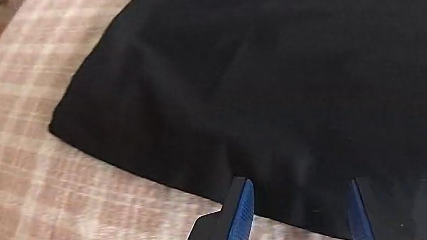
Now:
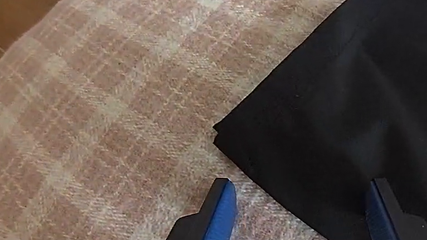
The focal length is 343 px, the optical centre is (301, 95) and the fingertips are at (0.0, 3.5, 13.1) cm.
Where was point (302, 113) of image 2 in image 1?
[91, 98]
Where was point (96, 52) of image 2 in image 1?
out of view
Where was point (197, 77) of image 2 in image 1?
[43, 100]
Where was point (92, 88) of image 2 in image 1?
out of view
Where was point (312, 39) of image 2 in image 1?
[98, 46]
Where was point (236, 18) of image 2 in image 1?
[62, 53]
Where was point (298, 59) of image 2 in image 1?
[89, 63]
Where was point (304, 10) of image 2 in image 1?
[101, 29]
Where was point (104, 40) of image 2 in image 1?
out of view
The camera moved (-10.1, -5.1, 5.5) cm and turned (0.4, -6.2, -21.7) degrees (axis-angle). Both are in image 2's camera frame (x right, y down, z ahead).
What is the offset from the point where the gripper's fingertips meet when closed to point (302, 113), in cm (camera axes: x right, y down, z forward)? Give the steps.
Same point in image 1: (91, 98)
Lens distortion: too large to triangulate
Depth by eye ≈ 14.6 cm
Right of the camera = (x - centre x) · depth / focal length = (302 - 301) · 14.6 / 343 = 0.0 cm
Down from the camera = (y - centre y) · depth / focal length = (113 - 95) · 14.6 / 343 = 0.8 cm
Offset = (right, down, depth) - fingertips = (0.0, 0.8, 14.6) - (0.0, 3.5, 13.1) = (0.0, -2.7, 1.5) cm
Between the fingers? no
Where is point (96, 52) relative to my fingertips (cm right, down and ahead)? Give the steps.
Same point in image 1: out of view, so can't triangulate
Depth by eye ≈ 15.5 cm
Right of the camera ≈ -10.7 cm
Down from the camera ≈ -2.3 cm
Offset = (right, down, depth) - fingertips = (-10.7, -2.3, 15.5) - (0.0, 3.5, 13.1) = (-10.7, -5.8, 2.4) cm
Between the fingers? no
